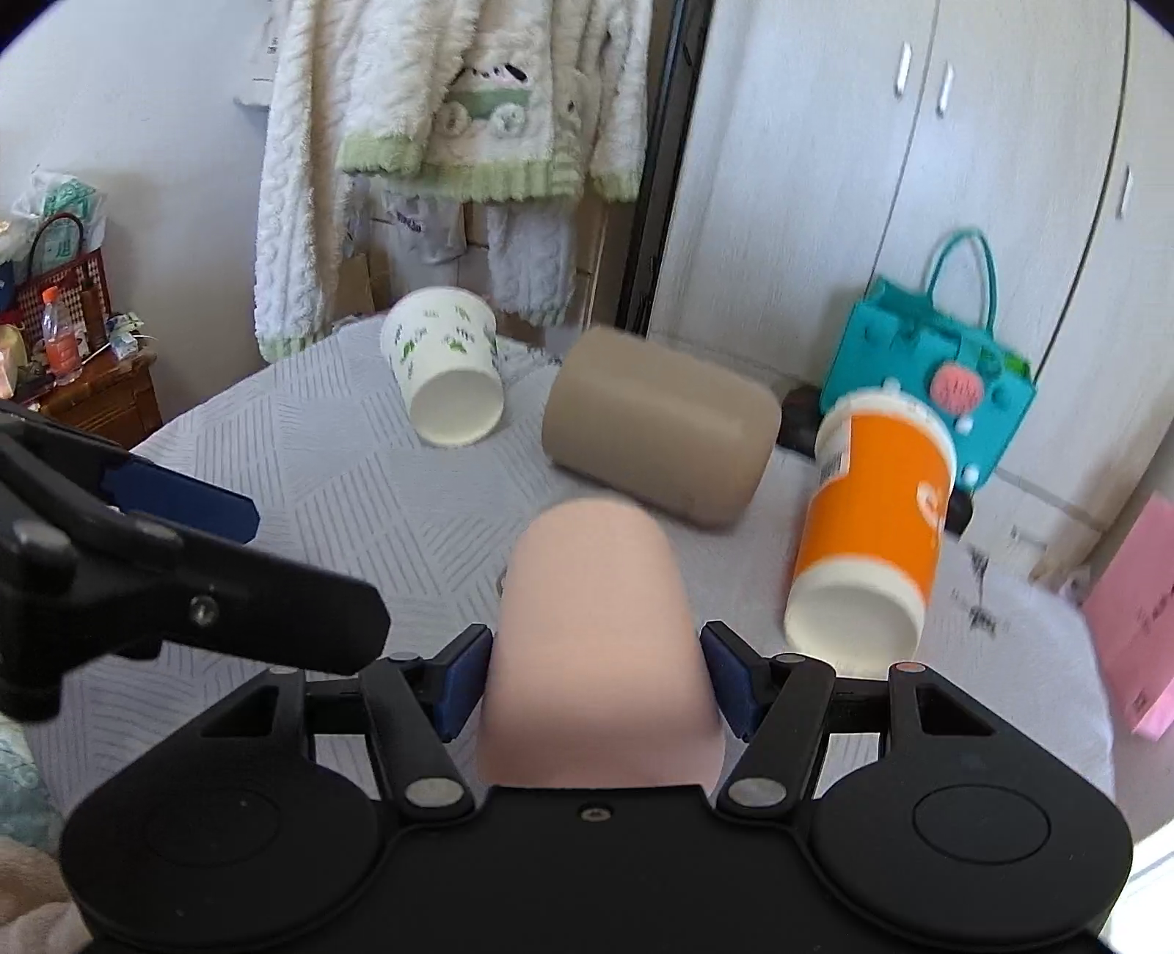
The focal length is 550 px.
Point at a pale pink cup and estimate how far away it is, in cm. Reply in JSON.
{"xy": [596, 690], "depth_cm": 10.7}
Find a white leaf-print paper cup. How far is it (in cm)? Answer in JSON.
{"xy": [438, 339], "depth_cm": 27.4}
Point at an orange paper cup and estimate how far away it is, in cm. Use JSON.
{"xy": [866, 564], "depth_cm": 19.1}
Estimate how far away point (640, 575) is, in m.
0.137
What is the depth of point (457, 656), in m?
0.112
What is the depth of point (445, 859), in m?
0.046
